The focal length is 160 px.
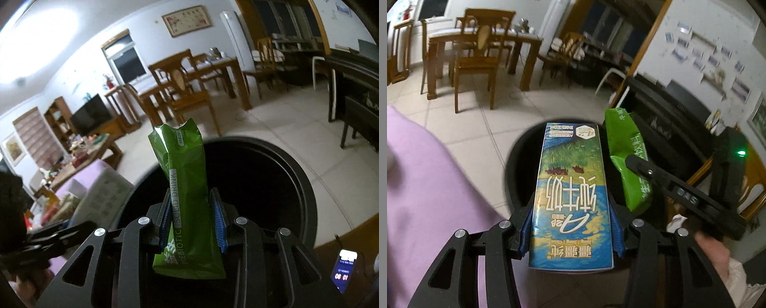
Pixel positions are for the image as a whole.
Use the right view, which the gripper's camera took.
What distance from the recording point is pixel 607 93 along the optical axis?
3.434 meters

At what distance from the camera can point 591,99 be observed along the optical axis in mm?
2656

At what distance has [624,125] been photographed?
0.196m

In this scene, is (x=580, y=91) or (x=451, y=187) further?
(x=580, y=91)

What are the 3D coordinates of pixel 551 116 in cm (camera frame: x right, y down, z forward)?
(-28.2, -42.4, 174.0)

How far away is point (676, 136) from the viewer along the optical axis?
1260 mm

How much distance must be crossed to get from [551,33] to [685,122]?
2996 mm

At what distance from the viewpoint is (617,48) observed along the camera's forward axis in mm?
4025

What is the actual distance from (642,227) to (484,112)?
1650mm

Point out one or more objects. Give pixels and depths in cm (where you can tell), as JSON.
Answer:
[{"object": "open black trash bin", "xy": [517, 164], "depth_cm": 18.5}, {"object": "green pouch", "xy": [625, 154], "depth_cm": 19.4}, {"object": "dark cabinet", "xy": [664, 119], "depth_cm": 129.0}, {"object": "purple-clothed table", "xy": [423, 189]}]

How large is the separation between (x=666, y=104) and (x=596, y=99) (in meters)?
1.612

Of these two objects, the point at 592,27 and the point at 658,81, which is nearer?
the point at 658,81

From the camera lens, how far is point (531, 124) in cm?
150.2

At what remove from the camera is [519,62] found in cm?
261.7

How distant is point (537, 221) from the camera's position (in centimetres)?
8.0

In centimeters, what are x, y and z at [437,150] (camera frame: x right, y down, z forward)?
(-16.5, -0.5, 13.1)

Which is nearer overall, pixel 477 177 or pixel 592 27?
pixel 477 177

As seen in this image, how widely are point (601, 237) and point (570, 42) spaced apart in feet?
9.590
